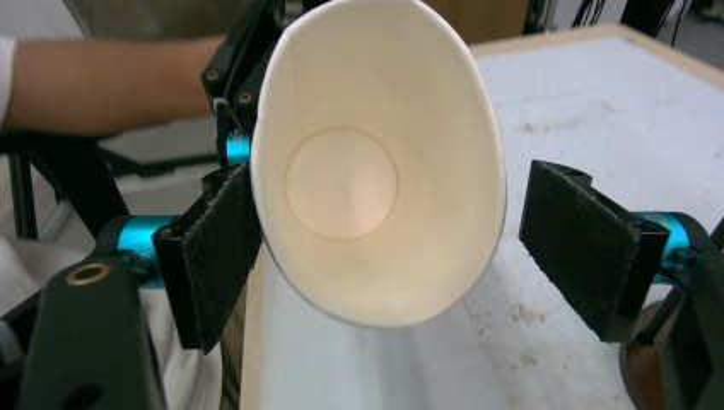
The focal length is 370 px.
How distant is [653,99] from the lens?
0.408 m

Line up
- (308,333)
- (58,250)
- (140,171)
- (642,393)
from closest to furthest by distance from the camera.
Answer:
(642,393), (308,333), (58,250), (140,171)

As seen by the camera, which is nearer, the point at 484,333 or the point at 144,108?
the point at 484,333

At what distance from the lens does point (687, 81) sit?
0.427 meters

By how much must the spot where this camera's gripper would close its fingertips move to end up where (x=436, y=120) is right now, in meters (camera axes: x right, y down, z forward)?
(0.015, -0.033, 0.005)

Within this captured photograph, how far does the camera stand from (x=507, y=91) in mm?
451

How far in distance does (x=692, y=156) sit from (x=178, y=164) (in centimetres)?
175.9

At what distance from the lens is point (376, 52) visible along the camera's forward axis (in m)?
0.108

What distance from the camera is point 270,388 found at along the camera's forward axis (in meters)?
0.225

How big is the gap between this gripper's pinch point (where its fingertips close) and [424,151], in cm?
3.2

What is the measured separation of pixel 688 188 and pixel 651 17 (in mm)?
1183

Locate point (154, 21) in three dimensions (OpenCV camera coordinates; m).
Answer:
(-0.914, -0.808, 1.625)

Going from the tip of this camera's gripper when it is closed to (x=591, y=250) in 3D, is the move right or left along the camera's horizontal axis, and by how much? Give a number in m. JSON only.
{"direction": "right", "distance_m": 0.040}

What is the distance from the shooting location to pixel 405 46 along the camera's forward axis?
0.344 feet

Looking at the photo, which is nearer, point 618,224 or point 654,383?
point 618,224

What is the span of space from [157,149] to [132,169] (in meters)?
0.179

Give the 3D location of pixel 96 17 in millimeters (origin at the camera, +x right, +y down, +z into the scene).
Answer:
(-1133, -797, 1572)

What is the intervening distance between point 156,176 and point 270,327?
1650 mm

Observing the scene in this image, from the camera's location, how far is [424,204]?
13.6 cm

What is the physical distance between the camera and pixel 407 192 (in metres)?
0.144

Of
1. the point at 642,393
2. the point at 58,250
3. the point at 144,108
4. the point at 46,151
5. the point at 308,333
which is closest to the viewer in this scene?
the point at 642,393

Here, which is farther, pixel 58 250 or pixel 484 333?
pixel 58 250

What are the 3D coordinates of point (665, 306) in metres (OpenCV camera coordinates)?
(0.156, 0.053, 0.190)

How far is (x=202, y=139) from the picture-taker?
180.7 cm

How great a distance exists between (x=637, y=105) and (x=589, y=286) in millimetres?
431

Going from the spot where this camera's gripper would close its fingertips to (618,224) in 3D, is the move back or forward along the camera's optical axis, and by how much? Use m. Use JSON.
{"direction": "back", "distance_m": 0.041}

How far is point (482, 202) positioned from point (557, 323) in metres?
0.176
